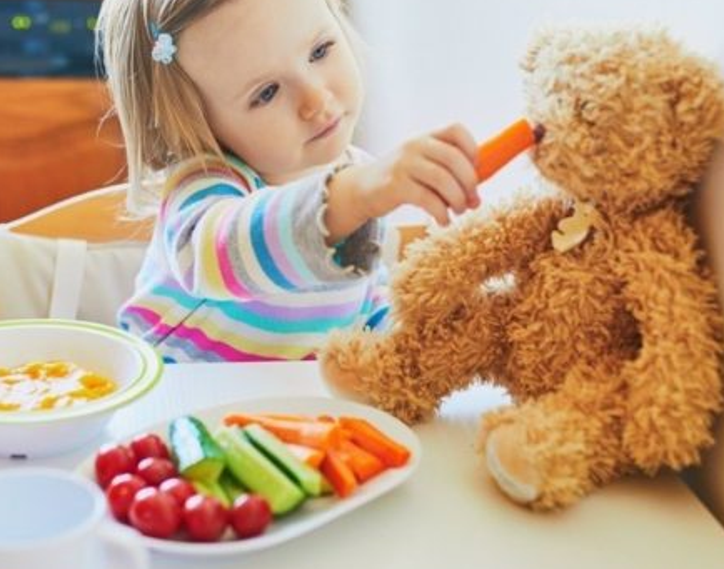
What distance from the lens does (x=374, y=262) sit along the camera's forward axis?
89 cm

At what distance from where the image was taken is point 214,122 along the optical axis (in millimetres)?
1023

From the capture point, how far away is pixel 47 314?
124cm

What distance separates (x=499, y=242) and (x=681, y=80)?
17 cm

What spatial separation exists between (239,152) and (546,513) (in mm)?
454

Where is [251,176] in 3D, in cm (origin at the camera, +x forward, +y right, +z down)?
(103, -10, -9)

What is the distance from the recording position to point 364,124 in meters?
1.83

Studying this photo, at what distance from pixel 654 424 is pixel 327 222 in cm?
26

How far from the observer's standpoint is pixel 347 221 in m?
0.83

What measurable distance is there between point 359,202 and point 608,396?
21cm

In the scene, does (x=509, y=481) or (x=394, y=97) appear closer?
(x=509, y=481)

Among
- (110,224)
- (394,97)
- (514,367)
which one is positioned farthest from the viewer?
(394,97)

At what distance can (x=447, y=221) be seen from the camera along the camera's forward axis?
2.53 ft

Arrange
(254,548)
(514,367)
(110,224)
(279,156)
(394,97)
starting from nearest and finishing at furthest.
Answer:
(254,548), (514,367), (279,156), (110,224), (394,97)

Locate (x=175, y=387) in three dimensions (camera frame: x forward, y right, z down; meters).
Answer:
(0.90, -0.14, 0.08)

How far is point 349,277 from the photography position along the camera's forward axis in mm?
889

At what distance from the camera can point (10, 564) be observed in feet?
1.83

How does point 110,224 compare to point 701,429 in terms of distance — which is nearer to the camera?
point 701,429

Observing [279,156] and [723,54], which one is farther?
[279,156]

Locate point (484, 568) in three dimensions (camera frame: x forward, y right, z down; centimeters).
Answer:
(67, 7, 16)

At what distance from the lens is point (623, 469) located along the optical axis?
762mm

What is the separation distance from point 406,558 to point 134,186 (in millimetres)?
547

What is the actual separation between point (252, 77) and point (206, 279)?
0.17 meters
